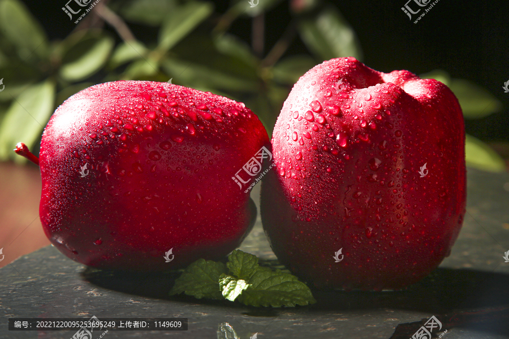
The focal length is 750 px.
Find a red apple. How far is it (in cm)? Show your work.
Pixel: (146, 174)
Edges: (42, 188), (268, 142)
Span in the image = sqrt((268 - 42)**2 + (188 - 142)**2) = 231 px
Actual span ~ 8.4 cm
Distance = focal length * actual span / span in the image = 750 * 8.4 / 231 = 27.3 cm
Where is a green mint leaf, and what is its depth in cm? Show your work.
Pixel: (275, 290)
Edges: (242, 291), (310, 292)
Span in the image = sqrt((310 - 242)**2 + (292 - 291)**2) = 68 px
Actual span ~ 2.4 cm
Distance = focal length * actual span / span in the image = 750 * 2.4 / 68 = 26.5 cm
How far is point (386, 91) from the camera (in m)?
0.266
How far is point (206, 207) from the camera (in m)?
0.273
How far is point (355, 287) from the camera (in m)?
0.272
